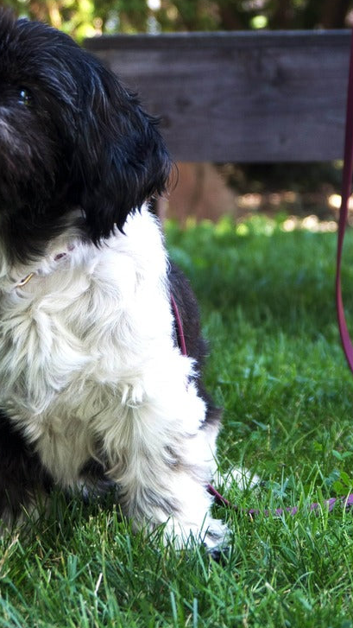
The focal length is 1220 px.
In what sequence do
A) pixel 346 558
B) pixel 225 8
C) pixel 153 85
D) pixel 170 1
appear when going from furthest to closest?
pixel 225 8 → pixel 170 1 → pixel 153 85 → pixel 346 558

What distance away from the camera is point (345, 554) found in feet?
6.27

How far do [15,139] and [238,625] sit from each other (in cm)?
79

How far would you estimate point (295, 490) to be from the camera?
7.38ft

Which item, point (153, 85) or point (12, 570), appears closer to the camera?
point (12, 570)

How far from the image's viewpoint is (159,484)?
2.14 metres

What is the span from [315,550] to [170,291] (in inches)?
22.9

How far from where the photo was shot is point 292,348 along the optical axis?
11.2 ft

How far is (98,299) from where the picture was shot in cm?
207

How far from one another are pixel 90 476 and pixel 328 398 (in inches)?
32.5

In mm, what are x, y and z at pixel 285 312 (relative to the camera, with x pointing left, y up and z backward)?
(-352, 8, -3972)

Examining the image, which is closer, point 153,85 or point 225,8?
point 153,85

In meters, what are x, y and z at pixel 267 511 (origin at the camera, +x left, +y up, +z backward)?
(-0.16, -0.33, -2.13)

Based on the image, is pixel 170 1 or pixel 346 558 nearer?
pixel 346 558

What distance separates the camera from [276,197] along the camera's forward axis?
7772mm

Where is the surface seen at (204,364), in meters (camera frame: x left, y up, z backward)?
(-0.06, -0.11, -2.65)

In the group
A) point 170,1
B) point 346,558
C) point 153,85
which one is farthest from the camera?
point 170,1

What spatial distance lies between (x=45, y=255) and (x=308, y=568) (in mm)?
667

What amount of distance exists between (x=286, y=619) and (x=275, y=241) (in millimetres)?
3935

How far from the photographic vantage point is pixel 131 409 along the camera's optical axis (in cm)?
211

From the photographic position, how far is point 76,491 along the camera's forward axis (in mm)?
2276

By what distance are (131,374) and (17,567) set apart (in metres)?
0.35

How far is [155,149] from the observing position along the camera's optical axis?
6.86 ft
